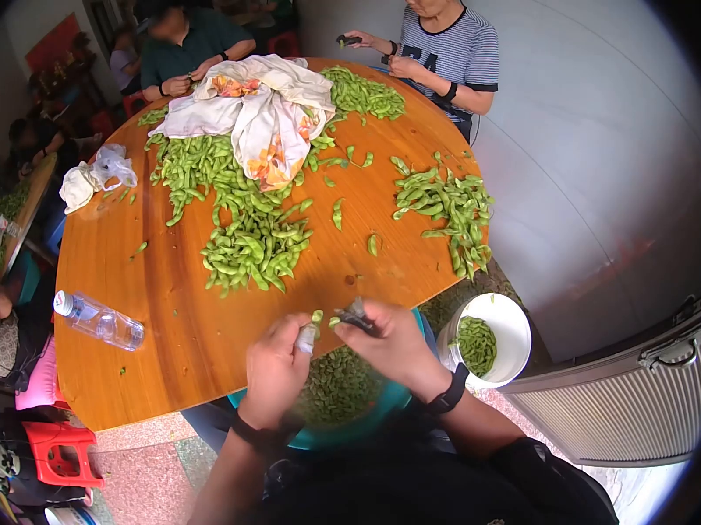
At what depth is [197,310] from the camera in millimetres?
383

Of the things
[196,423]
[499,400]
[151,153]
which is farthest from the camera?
[499,400]

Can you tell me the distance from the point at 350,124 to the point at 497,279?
1.186 meters

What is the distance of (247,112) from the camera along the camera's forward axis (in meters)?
0.408

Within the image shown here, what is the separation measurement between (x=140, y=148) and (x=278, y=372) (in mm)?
836

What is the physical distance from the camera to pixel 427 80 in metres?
0.680

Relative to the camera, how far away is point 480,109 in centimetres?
72.0

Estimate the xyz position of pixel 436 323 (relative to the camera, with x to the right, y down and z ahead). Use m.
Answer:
(0.398, 0.279, 1.177)

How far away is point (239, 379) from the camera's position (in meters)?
0.339

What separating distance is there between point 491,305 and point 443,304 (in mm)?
382

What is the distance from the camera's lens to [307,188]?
49.5cm

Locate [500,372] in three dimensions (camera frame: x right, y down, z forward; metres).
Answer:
(0.592, 0.424, 0.866)

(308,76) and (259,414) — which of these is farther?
(308,76)

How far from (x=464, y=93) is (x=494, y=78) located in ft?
0.444

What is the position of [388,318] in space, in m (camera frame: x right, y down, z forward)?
(0.040, 0.058, 0.275)

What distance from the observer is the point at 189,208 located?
0.479 metres

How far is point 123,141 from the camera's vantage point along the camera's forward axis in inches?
26.07

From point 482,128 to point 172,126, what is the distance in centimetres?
115.8

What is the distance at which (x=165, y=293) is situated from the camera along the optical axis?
0.393 metres

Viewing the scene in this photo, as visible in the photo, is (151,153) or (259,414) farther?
(151,153)

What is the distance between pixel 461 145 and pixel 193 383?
0.733 m

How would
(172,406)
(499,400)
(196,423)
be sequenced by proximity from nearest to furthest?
(172,406) → (196,423) → (499,400)
